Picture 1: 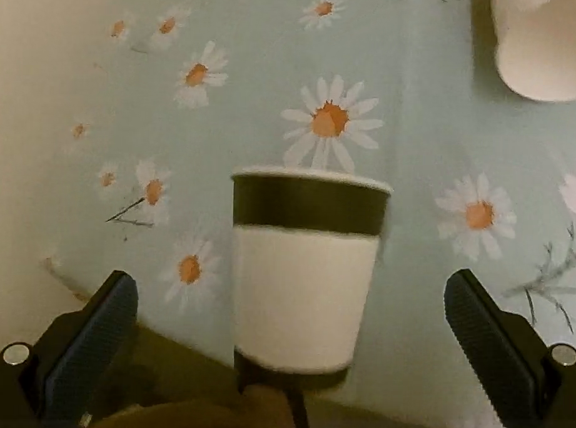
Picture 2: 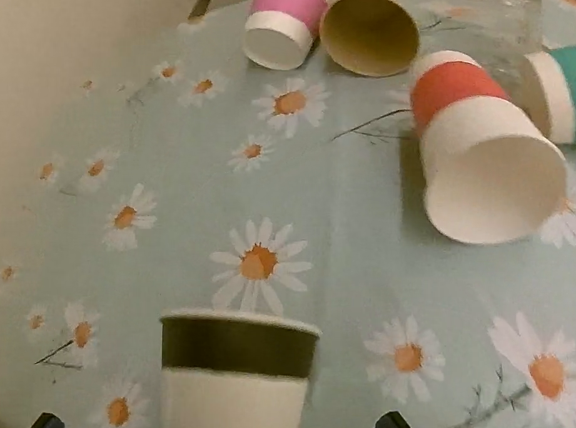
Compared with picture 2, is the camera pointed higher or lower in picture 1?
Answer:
lower
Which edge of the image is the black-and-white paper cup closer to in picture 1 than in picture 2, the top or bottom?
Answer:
top
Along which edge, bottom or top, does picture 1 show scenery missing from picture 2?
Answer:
bottom
